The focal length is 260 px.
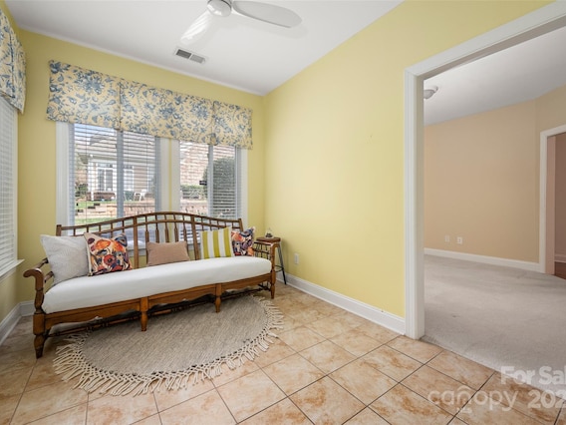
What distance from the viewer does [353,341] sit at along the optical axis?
2090mm

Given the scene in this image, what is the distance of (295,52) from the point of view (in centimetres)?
289

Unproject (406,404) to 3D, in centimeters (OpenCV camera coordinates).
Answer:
(68, 106, 142)

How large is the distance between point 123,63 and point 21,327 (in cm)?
286

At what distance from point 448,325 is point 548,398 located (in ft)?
2.80

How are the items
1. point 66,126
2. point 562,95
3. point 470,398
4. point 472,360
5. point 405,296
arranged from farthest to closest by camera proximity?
point 562,95, point 66,126, point 405,296, point 472,360, point 470,398

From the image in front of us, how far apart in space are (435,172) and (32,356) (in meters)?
6.50

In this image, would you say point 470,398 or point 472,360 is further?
point 472,360

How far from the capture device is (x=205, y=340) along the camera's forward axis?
212 centimetres

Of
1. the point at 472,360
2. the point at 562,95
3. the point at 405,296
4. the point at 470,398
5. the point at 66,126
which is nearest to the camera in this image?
the point at 470,398

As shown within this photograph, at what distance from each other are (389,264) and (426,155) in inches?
167

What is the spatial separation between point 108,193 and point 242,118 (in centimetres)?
202

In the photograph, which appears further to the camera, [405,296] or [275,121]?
[275,121]

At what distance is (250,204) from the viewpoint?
13.0 ft

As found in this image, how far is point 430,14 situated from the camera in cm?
199

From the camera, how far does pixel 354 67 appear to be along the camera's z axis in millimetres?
2613

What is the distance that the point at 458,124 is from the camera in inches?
198

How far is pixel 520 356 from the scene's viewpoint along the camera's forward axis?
1845mm

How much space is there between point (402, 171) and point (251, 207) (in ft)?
7.67

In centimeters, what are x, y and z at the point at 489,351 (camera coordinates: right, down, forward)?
(154, 103, 191)

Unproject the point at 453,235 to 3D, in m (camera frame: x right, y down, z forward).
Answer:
(3.45, 0.47, 5.18)

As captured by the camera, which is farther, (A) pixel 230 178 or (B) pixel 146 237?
(A) pixel 230 178

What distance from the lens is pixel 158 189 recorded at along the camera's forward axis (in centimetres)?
324
